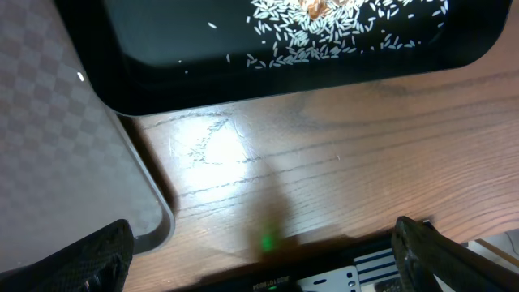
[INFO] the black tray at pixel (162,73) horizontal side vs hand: left
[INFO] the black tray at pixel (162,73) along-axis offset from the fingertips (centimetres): 14
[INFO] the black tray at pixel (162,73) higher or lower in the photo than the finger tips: higher
